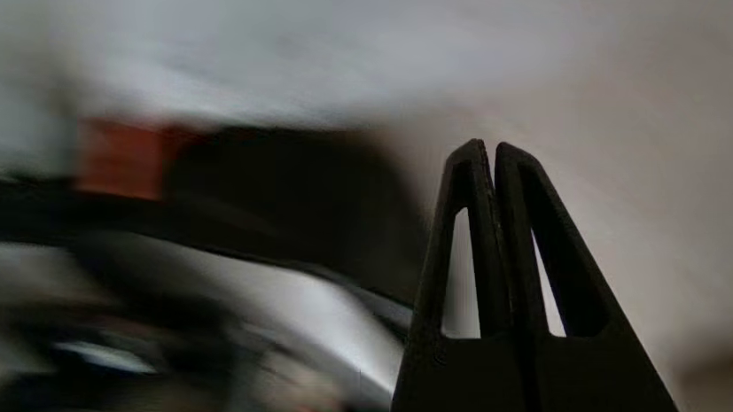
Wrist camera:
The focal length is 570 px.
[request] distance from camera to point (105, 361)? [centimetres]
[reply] 58.6 cm
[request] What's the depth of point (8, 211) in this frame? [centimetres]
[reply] 52.3 cm
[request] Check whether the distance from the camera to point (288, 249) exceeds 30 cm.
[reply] Yep
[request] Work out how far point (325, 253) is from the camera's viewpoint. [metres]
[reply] 0.549 m
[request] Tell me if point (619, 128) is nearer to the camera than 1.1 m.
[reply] Yep
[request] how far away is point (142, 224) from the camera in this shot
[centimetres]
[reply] 50.3 cm
